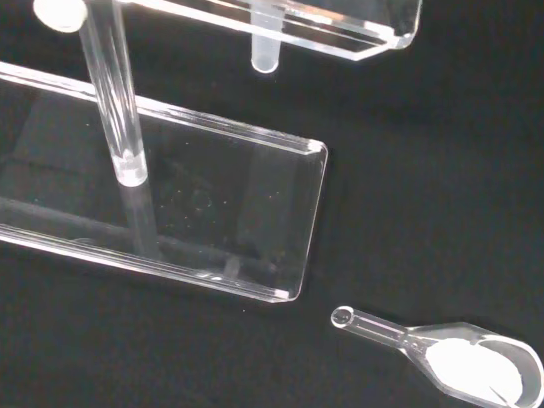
<question>Measure point (74, 81) to point (226, 98), straight line. Use meters. Tell me briefly.</question>
<answer>That's roughly 0.085 m.</answer>
<question>Measure point (468, 74) to point (466, 101), straight line. Use meters. Tell me briefly.</question>
<answer>That's roughly 0.021 m.</answer>
<question>Measure point (272, 141) to point (385, 101), straight line. Use meters. Tell me briefly.</question>
<answer>That's roughly 0.077 m.</answer>
<question>what depth is point (239, 265) at
Use meters. Tell me briefly.</question>
<answer>Roughly 0.315 m.</answer>
<question>Point (385, 101) — depth in meters? Tell me briefly.</question>
<answer>Its depth is about 0.372 m.</answer>
<question>Tell me how far into the scene point (74, 81) sits, measured from the camera. Use meters. Tell me briefly.</question>
<answer>Depth: 0.352 m.</answer>
<question>How far is point (466, 101) from where the picture was taken in meters? Tell me briefly.</question>
<answer>Point (466, 101) sits about 0.379 m away.</answer>
<question>How far back from the lens is point (226, 98) in meters? Tell me briefly.</question>
<answer>Roughly 0.359 m from the viewpoint.</answer>
